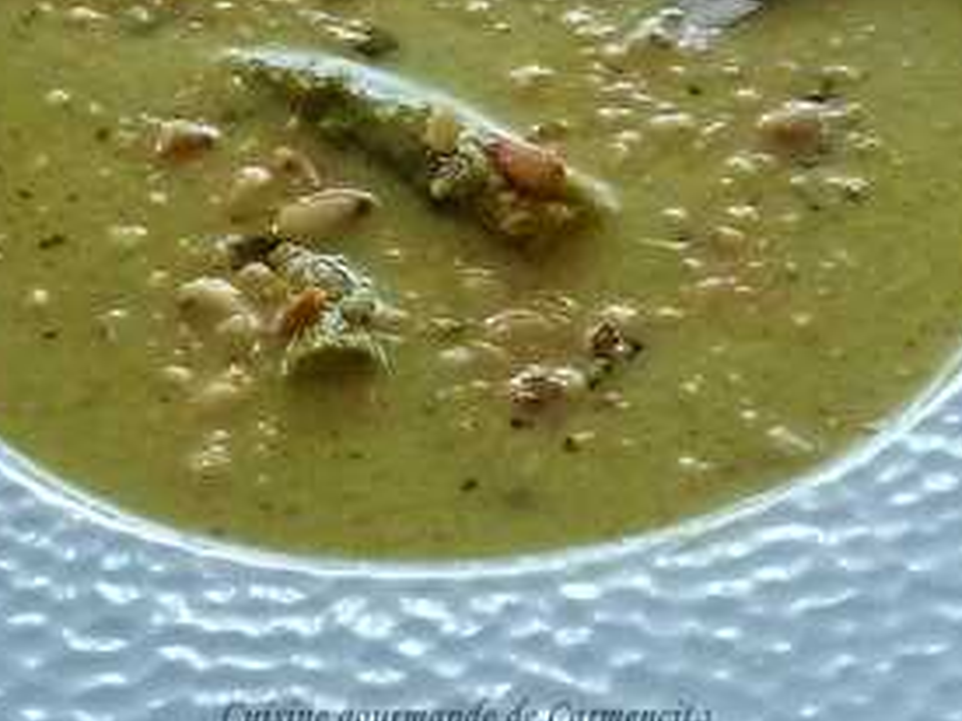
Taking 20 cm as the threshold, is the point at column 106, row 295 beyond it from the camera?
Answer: yes
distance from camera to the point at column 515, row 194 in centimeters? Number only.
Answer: 44.2
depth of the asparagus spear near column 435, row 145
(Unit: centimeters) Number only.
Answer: 44.9
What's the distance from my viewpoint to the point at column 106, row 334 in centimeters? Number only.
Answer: 43.6
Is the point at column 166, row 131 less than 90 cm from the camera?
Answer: yes
